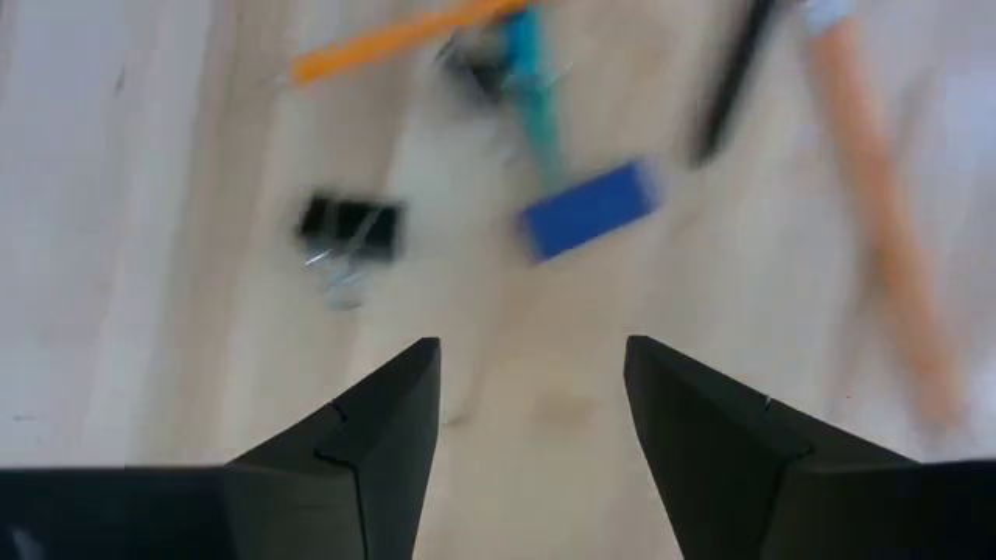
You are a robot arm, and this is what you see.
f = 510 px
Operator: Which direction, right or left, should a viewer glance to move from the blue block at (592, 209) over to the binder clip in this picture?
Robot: left
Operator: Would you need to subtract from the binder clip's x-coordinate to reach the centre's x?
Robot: no
